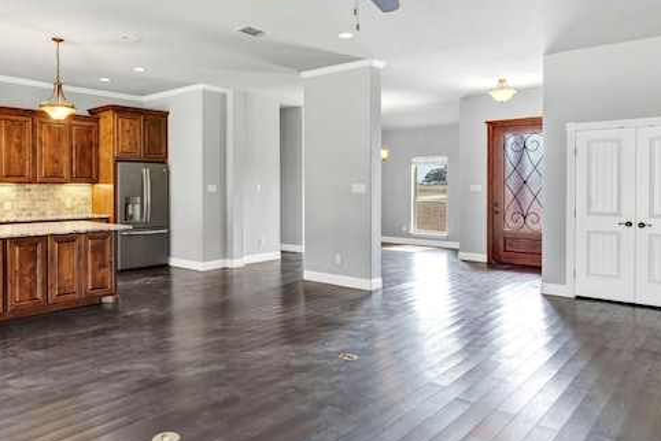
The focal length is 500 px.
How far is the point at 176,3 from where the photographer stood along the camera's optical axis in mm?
4014

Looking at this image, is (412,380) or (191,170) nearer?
(412,380)

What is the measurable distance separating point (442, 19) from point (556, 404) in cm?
331

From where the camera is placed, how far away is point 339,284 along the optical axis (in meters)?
6.53

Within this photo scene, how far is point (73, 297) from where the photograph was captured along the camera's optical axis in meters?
5.03

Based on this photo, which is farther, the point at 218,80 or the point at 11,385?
the point at 218,80

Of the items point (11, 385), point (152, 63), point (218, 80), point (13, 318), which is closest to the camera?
point (11, 385)

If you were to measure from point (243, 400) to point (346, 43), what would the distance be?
150 inches

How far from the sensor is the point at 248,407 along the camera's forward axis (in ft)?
9.61

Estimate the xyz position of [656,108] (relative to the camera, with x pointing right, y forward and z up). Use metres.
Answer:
(3.38, 5.40, 1.17)

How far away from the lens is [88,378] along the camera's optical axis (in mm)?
3295

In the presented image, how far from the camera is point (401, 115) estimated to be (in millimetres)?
10572

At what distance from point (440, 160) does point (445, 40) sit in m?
6.40

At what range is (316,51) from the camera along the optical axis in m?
5.57

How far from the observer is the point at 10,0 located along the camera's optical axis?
3824mm

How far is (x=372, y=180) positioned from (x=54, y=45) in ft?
12.9

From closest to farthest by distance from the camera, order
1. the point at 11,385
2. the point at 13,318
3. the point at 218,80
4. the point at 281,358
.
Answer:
the point at 11,385, the point at 281,358, the point at 13,318, the point at 218,80

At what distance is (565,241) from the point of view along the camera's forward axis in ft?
19.7

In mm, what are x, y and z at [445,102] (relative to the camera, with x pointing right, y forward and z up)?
(2095, 9254, 2195)

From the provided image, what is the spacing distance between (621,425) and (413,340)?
1680mm

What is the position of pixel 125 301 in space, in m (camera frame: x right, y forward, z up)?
(-2.29, 5.48, -0.91)

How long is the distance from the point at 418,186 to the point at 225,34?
25.7ft

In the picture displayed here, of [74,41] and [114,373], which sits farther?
[74,41]
